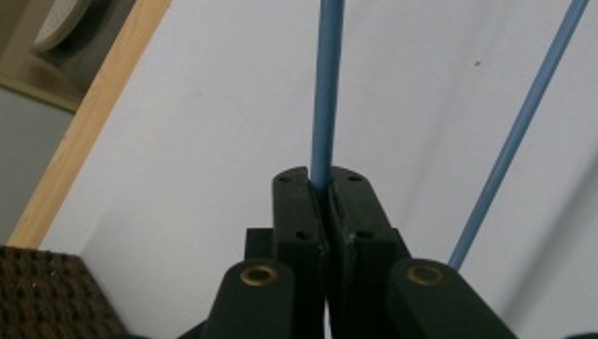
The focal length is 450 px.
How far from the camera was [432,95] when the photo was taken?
234 mm

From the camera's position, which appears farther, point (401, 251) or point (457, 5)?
point (457, 5)

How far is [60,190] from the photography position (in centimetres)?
44.3

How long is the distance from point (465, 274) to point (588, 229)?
0.051 meters

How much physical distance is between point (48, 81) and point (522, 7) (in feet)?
5.054

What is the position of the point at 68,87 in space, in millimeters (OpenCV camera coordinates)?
(-796, -284, 1495)

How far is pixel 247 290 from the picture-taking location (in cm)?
6.8

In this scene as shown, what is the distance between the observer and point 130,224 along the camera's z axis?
0.339 meters

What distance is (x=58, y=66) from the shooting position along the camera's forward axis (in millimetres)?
1713

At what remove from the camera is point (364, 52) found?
26.3 centimetres

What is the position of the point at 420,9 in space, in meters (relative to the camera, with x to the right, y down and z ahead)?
(0.066, -0.088, 0.250)

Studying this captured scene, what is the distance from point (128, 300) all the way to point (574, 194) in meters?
0.286

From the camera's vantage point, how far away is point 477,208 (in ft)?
0.679

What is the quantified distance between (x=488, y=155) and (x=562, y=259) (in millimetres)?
54

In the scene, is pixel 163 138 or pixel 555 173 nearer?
pixel 555 173

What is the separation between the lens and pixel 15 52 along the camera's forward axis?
1.184 meters

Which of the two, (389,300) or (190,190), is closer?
(389,300)

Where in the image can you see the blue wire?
(329,64)
